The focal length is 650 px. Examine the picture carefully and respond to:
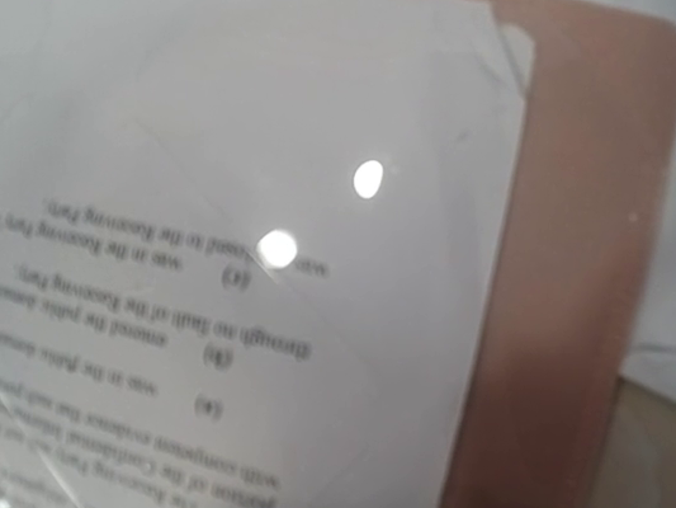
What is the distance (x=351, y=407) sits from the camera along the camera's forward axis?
10.2cm

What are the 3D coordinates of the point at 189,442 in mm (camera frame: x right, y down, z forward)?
(-26, 32, 107)

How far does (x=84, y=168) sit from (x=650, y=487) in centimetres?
11.2

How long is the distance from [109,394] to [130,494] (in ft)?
0.060

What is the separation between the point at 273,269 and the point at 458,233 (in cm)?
3.1

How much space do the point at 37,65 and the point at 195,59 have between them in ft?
0.120

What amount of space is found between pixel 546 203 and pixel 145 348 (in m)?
0.072

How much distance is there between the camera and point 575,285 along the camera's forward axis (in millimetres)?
96

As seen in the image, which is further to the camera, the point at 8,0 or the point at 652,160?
the point at 8,0

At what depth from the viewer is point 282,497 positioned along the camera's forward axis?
103 mm

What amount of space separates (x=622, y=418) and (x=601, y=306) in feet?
0.058

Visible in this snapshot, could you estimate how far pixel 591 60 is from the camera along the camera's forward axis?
0.099 m

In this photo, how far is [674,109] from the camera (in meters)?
0.095

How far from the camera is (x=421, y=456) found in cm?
9.8

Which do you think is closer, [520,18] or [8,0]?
[520,18]

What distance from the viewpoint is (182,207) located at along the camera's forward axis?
0.112 metres

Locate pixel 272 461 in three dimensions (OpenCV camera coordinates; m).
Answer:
(-0.011, 0.034, 0.104)

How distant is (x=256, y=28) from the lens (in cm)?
11.3

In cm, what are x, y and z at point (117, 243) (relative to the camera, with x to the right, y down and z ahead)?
(-4.0, -0.2, 11.4)

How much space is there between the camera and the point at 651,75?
0.316ft
